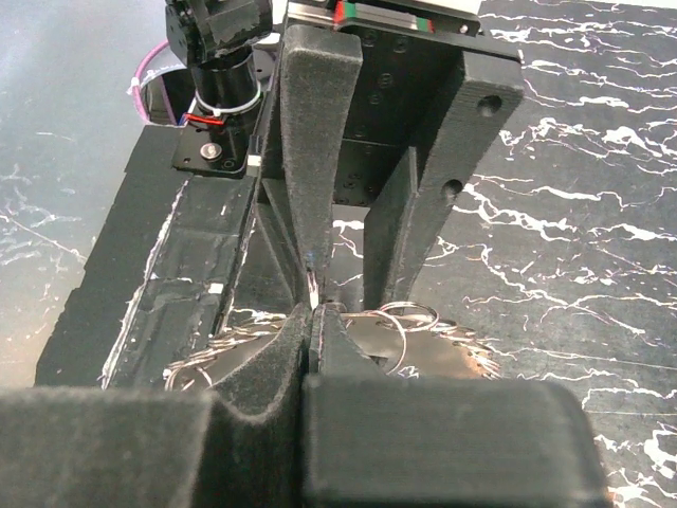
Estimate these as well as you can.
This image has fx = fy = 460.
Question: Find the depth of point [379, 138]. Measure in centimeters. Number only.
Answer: 18

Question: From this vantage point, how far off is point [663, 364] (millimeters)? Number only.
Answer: 344

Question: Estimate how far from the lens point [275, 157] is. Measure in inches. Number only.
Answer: 7

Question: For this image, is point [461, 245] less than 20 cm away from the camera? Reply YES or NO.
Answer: NO

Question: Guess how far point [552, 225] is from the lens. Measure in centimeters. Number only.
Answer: 41

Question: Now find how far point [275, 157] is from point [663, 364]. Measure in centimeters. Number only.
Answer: 34

